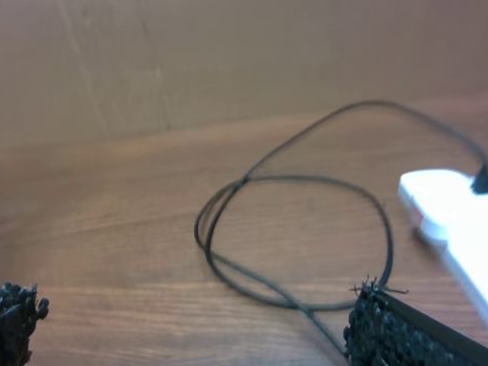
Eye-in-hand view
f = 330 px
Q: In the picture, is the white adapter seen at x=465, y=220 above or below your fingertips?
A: above
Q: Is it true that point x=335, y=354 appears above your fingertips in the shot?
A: no
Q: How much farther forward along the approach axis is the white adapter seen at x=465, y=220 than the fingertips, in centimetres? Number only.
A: 16
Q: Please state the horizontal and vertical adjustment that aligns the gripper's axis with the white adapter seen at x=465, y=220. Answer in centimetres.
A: right 22; down 7
